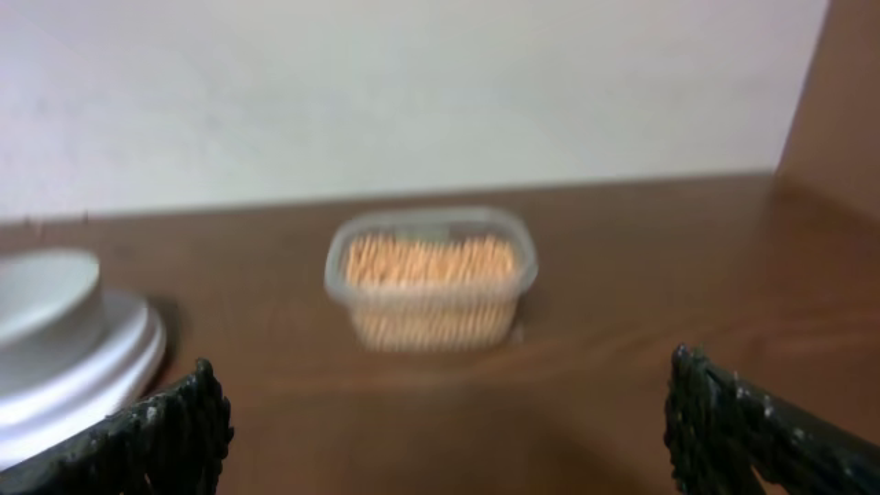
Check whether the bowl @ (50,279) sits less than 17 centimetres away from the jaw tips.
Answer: no
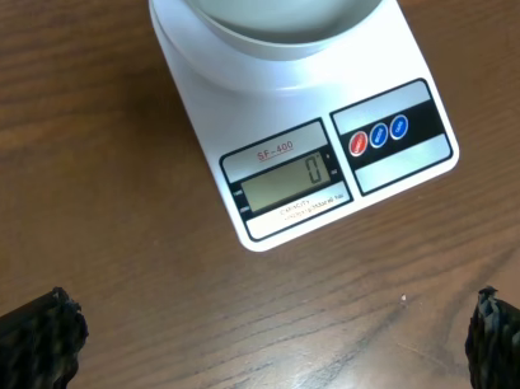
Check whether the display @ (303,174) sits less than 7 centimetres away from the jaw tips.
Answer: no
